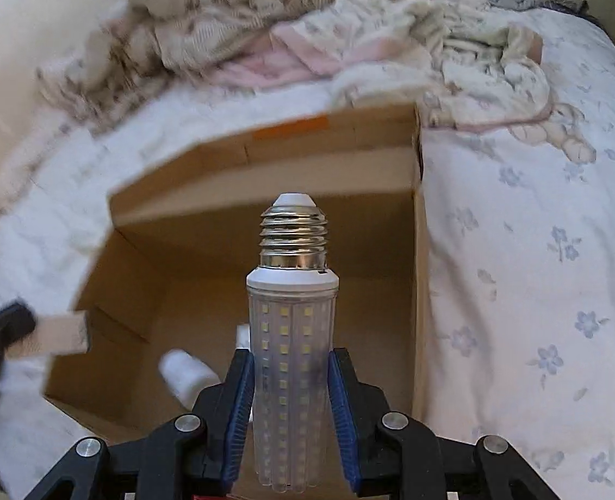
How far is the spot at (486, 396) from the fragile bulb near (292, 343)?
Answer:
~15.7cm
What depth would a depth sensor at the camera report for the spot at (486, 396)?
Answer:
~18.4cm
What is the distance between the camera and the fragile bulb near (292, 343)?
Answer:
~11.2cm
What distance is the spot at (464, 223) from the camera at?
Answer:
~25.8cm
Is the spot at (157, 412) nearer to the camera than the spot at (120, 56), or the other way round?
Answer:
The spot at (157, 412)
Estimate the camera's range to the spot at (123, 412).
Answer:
~26.7cm
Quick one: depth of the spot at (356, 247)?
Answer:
~25.3cm
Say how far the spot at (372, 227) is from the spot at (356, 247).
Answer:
~2.7cm
